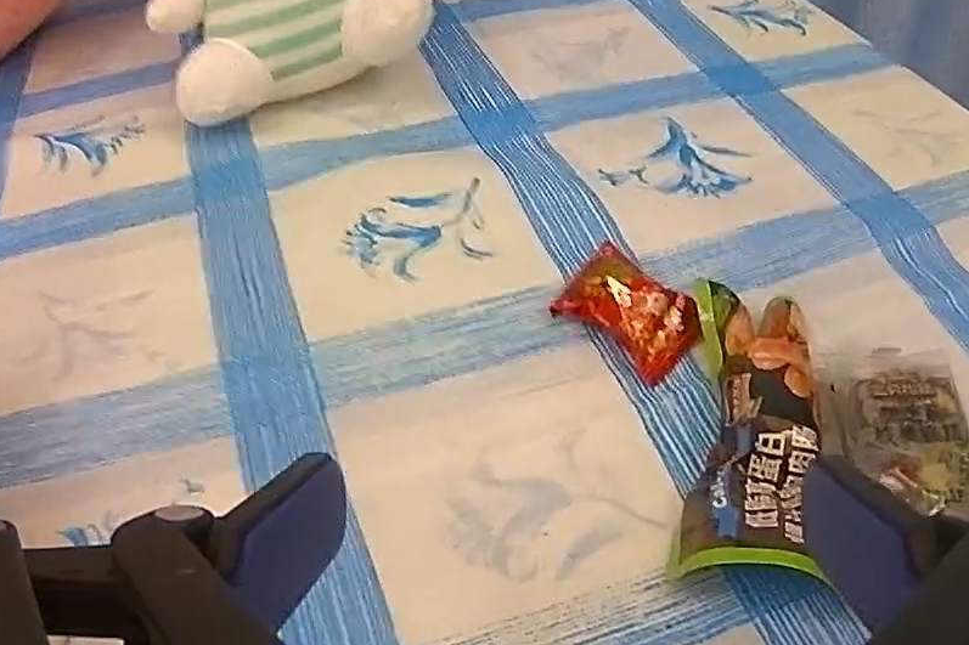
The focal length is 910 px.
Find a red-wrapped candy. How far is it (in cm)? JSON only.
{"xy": [657, 321], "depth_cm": 28.8}
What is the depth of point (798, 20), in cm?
47.9
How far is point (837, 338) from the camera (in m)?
0.300
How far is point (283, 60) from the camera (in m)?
0.364
